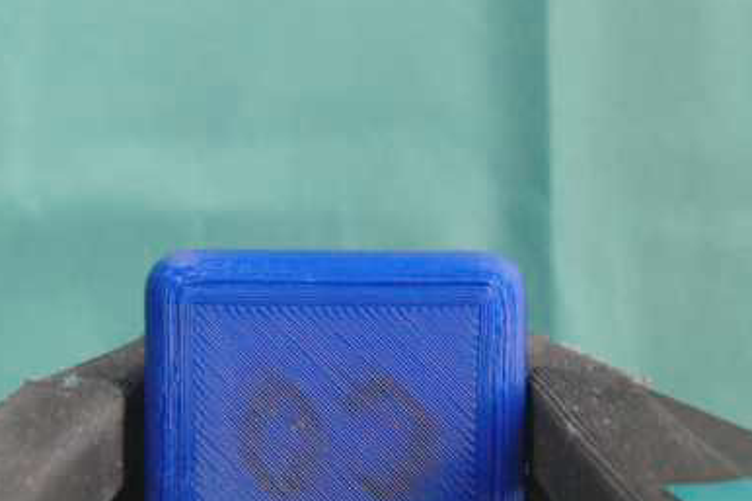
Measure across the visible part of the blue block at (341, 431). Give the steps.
Physical size ≈ 4.1 cm
Edges: (147, 431), (521, 431)
Apparent size = 521 - 147 = 374 px
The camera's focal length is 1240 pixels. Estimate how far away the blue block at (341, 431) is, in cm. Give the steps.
Depth = focal length × physical size / apparent size = 1240 × 4.1 / 374 = 13.6 cm
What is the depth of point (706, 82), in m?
0.384
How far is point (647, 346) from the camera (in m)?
0.378
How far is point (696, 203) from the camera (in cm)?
38.1
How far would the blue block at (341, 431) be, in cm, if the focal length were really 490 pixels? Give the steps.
Depth = focal length × physical size / apparent size = 490 × 4.1 / 374 = 5.4 cm
